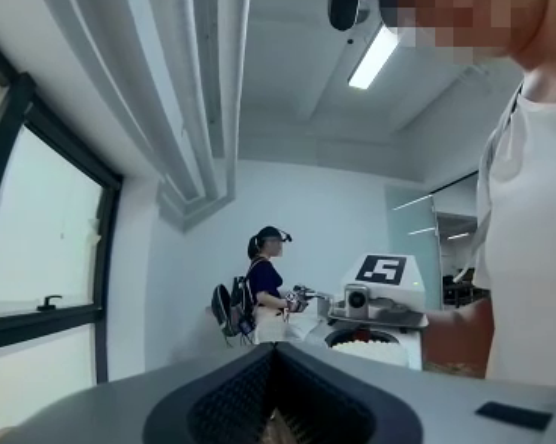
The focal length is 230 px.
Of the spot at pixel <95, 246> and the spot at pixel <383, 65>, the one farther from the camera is the spot at pixel <383, 65>.
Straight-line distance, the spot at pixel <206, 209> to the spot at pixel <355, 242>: 6 ft.
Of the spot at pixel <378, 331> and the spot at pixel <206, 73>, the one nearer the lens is the spot at pixel <378, 331>.
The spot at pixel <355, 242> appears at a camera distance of 9 ft.
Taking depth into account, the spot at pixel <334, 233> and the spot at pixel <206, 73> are 7 ft apart.
